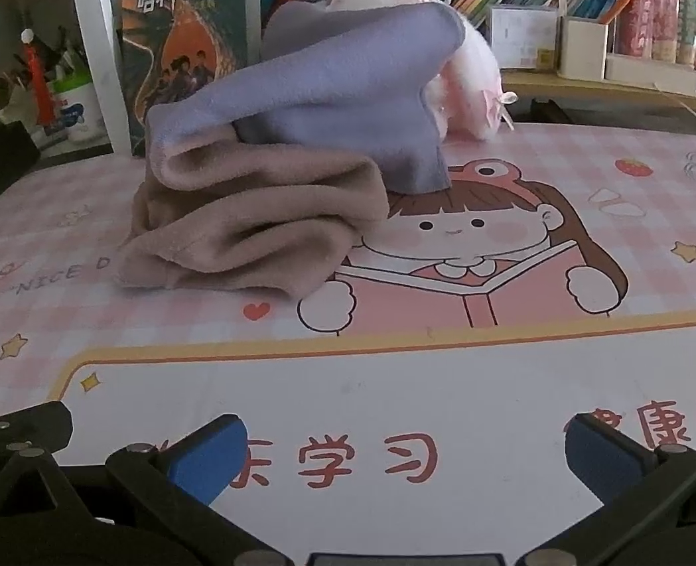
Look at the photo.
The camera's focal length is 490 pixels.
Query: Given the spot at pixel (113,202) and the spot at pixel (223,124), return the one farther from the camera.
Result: The spot at pixel (113,202).
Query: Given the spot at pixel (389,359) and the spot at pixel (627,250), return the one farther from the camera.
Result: The spot at pixel (627,250).
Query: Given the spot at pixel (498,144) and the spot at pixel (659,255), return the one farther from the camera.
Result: The spot at pixel (498,144).
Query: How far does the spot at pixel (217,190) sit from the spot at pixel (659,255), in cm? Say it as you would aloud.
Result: Thirty centimetres.
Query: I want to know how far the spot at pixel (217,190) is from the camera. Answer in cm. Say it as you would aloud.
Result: Thirty centimetres.
